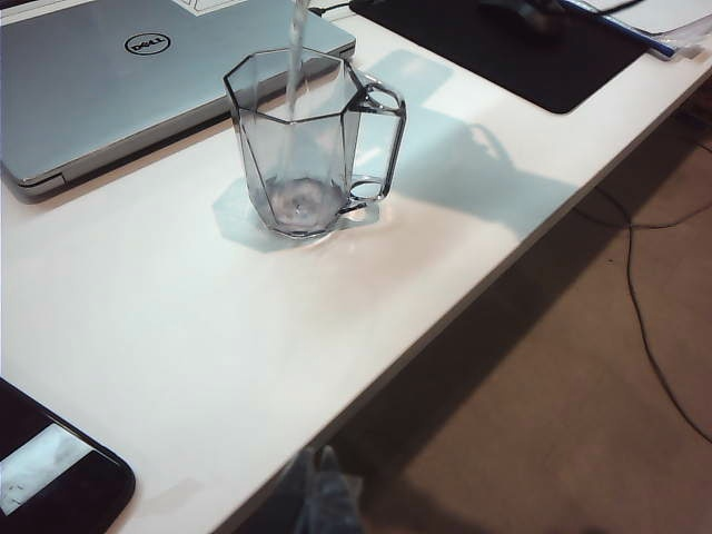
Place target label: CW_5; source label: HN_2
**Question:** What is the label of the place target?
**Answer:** The place target's label is CW_5.

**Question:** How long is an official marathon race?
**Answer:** About 42.2 kilometres

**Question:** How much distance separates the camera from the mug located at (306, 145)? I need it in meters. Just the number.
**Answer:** 0.29

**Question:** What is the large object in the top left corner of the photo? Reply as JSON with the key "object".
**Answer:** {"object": "closed Dell laptop"}

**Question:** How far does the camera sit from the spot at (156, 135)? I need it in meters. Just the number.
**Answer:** 0.40

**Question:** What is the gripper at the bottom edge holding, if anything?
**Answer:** Nothing that can be seen

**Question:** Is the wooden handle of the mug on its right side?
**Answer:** The handle is on the right side, but it is clear like the rest of the mug, not wooden.

